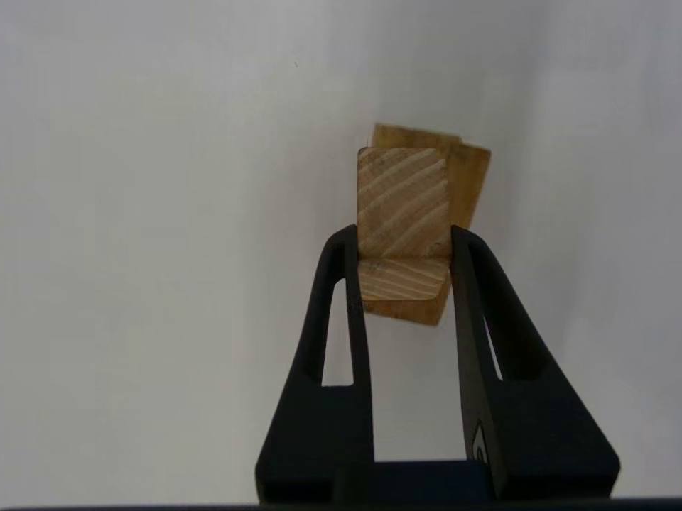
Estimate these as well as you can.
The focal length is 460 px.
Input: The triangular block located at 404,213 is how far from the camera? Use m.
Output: 0.123
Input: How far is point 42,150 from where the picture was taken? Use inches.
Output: 7.3
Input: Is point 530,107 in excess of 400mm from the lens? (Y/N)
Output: N
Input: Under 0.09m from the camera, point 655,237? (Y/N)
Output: N
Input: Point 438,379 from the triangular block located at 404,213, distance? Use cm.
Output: 10.8
